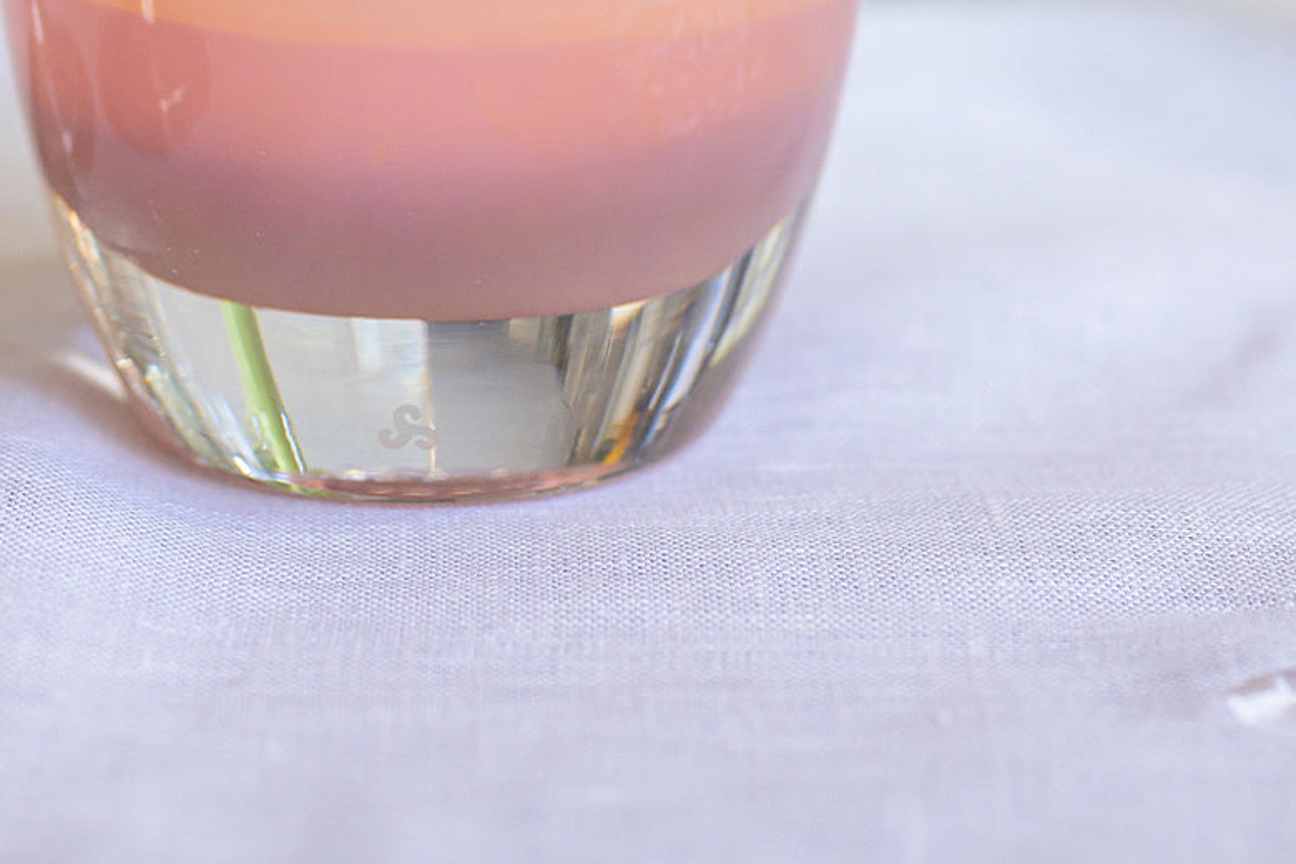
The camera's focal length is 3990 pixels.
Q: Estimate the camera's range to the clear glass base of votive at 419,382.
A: 32.9 centimetres
